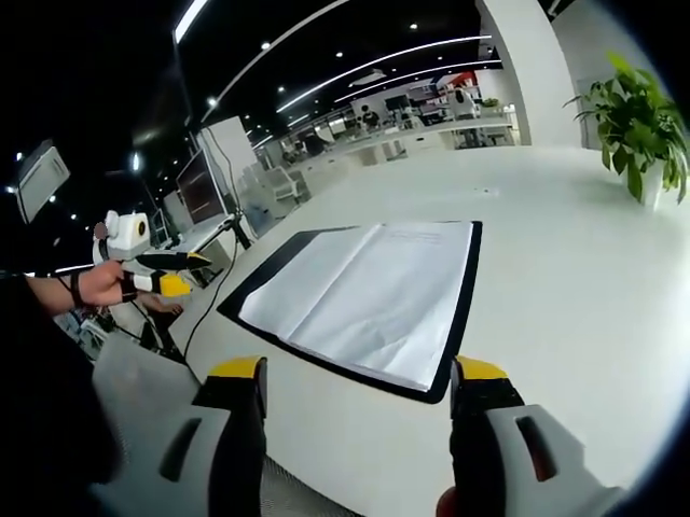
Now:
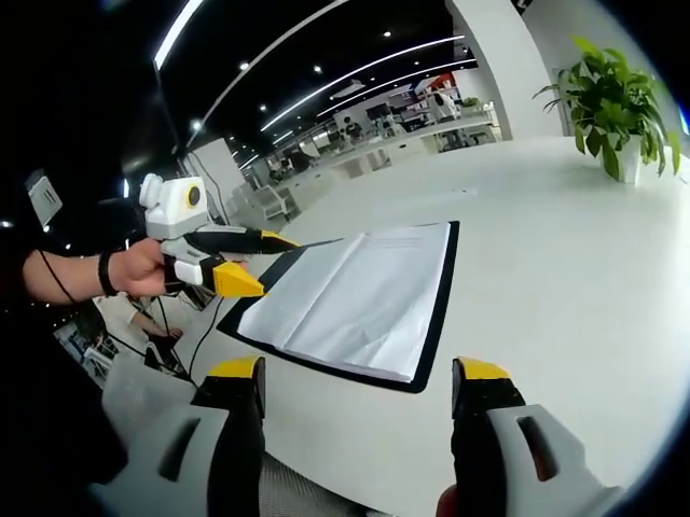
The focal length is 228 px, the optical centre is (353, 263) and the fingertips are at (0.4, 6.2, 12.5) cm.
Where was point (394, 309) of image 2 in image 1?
[412, 309]
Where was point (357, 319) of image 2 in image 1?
[371, 316]
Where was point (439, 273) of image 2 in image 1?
[461, 275]
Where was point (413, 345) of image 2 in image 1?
[432, 352]
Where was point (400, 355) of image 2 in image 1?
[418, 363]
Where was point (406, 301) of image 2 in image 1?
[426, 302]
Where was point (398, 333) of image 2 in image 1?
[416, 338]
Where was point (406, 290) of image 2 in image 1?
[426, 288]
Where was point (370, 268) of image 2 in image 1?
[386, 262]
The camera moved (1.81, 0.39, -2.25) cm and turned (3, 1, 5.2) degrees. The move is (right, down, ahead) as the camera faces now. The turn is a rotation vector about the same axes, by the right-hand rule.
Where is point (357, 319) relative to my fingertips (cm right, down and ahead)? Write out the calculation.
Same point in image 1: (371, 316)
Lens distortion: small
Corrected for the turn = (371, 316) rotated by (-3, -1, -5.2) degrees = (373, 327)
Shift in x = 373 - 357 = 16 px
Pixels from centre = 373 - 353 = 20 px
Depth = (focal length * move right - pixels from centre * move ahead) / shift = (228 * 1.81 - 20 * (-2.25)) / 16 = (412.68 - (-45)) / 16 = 457.68 / 16 = 28.6 cm
Right of the camera = (x - centre x) * depth / focal length = (357 - 353) * 28.6 / 228 = 0.5 cm
Down from the camera = (y - centre y) * depth / focal length = (319 - 263) * 28.6 / 228 = 7.0 cm
Offset = (right, down, depth) - fingertips = (0.5, 7.0, 28.6) - (0.4, 6.2, 12.5) = (0.1, 0.8, 16.1) cm
Between the fingers? no
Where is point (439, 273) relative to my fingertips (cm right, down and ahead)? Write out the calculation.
Same point in image 1: (461, 275)
Lens distortion: too large to triangulate
Depth by eye ~ 29.4 cm
Right of the camera ~ 11.6 cm
Down from the camera ~ 1.3 cm
Offset = (right, down, depth) - fingertips = (11.6, 1.3, 29.4) - (0.4, 6.2, 12.5) = (11.2, -4.9, 16.9) cm
Between the fingers? no
